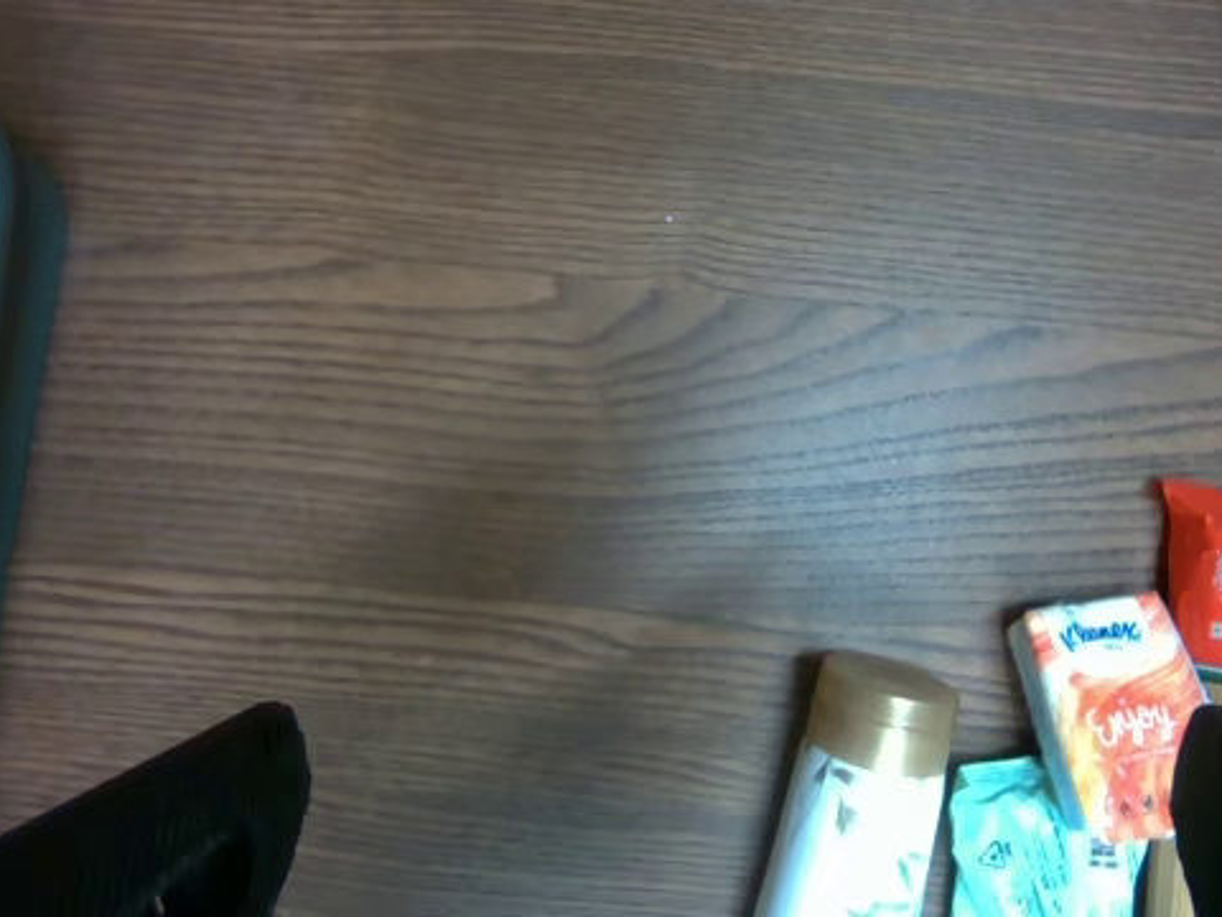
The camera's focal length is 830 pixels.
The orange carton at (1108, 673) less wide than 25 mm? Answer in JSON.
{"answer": false}

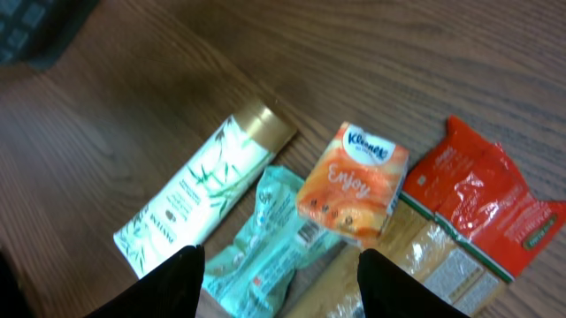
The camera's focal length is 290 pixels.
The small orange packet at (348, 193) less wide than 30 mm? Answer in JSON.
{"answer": false}

